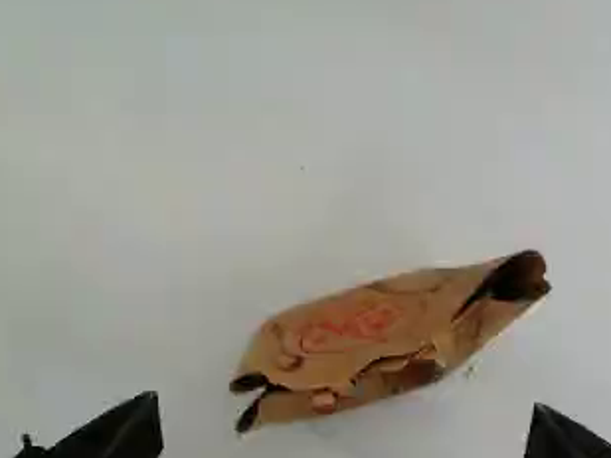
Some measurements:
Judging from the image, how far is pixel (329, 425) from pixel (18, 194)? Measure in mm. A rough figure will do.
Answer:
715 mm.
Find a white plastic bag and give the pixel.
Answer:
I can't spot any white plastic bag.
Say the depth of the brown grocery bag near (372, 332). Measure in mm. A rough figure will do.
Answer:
587 mm.
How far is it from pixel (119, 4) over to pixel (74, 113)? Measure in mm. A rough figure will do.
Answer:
237 mm.
